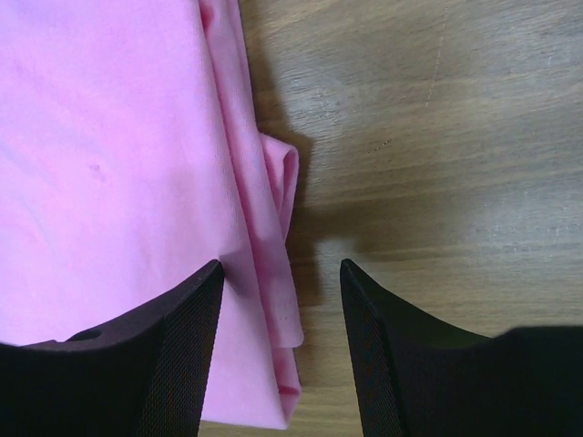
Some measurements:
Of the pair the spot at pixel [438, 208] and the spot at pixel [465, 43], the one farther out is the spot at pixel [438, 208].
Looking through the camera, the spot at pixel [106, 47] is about 13 cm away.
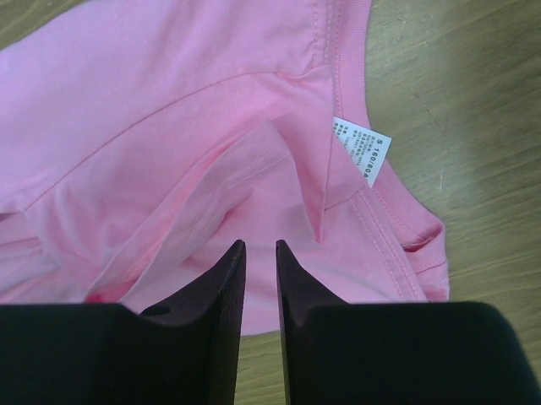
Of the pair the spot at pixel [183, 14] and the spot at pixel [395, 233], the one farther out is the spot at pixel [395, 233].
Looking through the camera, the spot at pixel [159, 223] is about 19 cm away.
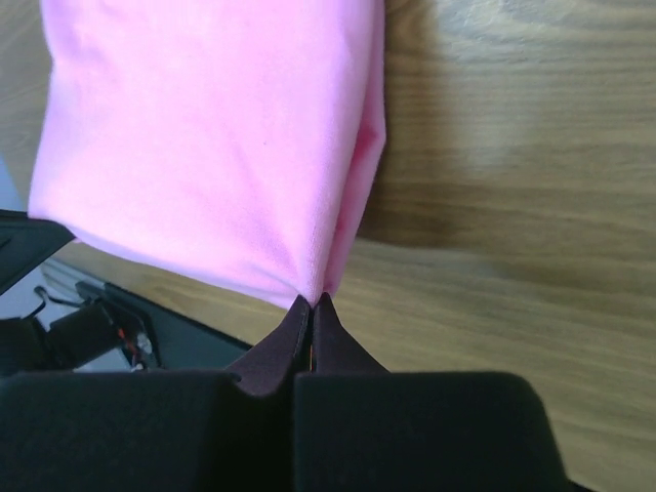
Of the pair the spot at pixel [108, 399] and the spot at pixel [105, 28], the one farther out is the spot at pixel [105, 28].
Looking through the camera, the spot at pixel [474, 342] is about 18 cm away.
